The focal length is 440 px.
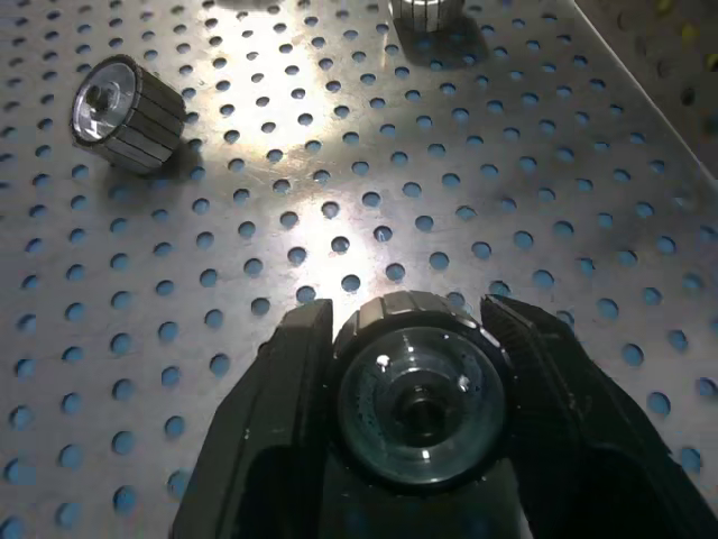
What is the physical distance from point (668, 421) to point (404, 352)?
0.281 feet

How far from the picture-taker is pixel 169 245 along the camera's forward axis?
0.509 ft

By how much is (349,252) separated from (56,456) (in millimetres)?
107

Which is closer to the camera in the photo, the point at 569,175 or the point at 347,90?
the point at 569,175

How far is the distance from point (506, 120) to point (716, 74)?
0.226 ft

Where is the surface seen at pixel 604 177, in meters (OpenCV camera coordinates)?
(0.087, -0.034, 0.155)

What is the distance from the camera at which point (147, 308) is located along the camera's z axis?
145mm

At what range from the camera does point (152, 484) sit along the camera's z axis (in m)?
0.121

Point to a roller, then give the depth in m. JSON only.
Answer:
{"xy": [122, 99], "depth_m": 0.152}

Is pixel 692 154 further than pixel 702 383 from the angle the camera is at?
Yes

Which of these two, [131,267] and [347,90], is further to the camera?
[347,90]

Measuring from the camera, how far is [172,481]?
0.120 m

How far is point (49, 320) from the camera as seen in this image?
0.145 meters

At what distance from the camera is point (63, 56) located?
0.671 feet

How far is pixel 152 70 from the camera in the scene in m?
0.195

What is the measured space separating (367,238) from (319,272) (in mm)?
20

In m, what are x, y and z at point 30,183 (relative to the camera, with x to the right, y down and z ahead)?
(-0.131, -0.036, 0.171)

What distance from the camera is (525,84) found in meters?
0.177
